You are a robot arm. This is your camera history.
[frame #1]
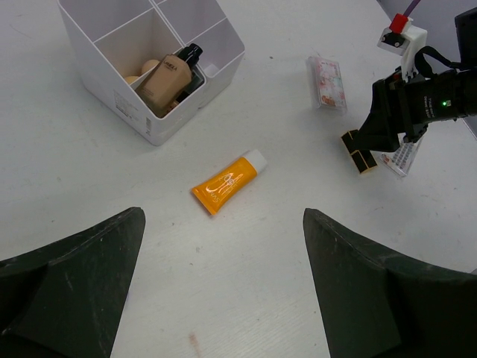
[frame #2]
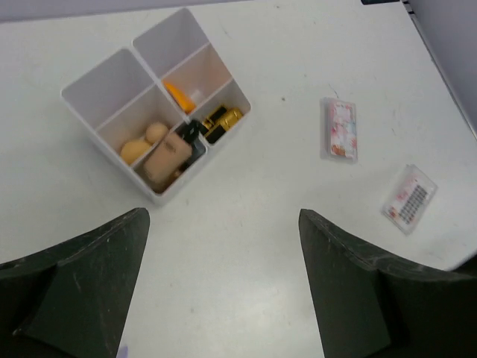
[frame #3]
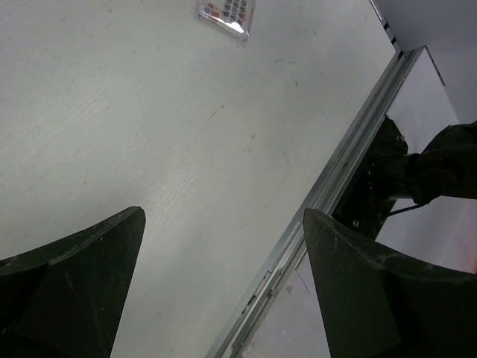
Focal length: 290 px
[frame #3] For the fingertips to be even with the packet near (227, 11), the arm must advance 26.1 centimeters.
